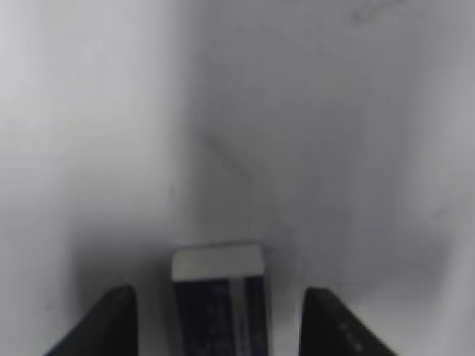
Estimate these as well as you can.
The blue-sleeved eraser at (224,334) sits 0.4 centimeters from the gripper's fingertips.
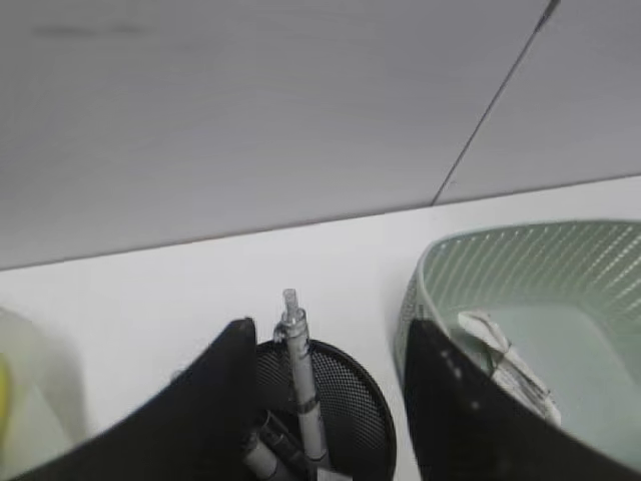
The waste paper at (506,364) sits 24.3 centimeters from the gripper's fingertips.
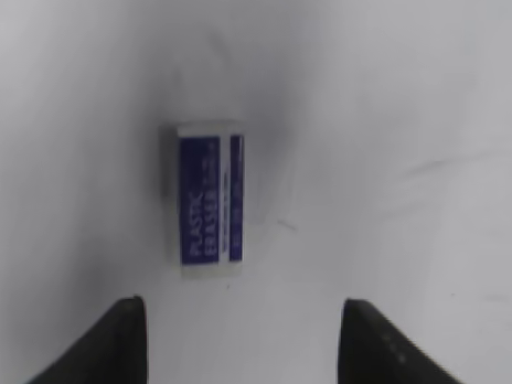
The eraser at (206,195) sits 5.2 centimeters from the gripper's fingertips.
